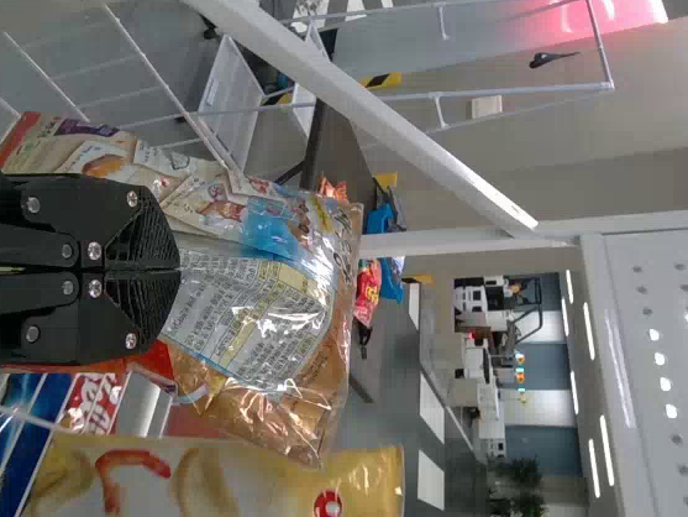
Which is closer to where the photo was taken from, the spot at pixel x=667, y=302 or the spot at pixel x=519, y=123? Answer in a sentence.
The spot at pixel x=667, y=302 is closest.
The spot at pixel x=668, y=238 is it farther from camera than the spot at pixel x=666, y=367?
yes
Tell me the distance from the camera to the spot at pixel x=308, y=79. In centimetres, please. Tell me briefly.
Roughly 27.2 centimetres.
what depth is the spot at pixel x=661, y=264 at
In centimetres, please. Answer in a sentence.
I'd estimate 32.5 centimetres.
